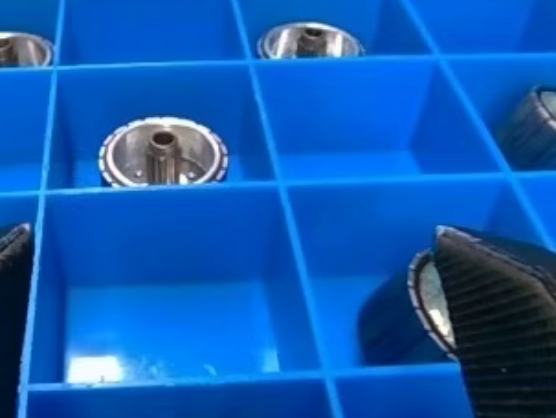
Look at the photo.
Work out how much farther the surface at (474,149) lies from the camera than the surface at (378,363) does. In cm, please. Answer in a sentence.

I'd say 2.9 cm.

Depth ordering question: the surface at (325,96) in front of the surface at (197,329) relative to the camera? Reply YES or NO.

NO

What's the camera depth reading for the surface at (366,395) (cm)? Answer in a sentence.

I'd say 13.7 cm.

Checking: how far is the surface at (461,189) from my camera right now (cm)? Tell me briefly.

About 17.3 cm.

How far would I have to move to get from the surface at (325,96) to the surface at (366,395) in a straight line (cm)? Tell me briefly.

Somewhere around 9.4 cm.

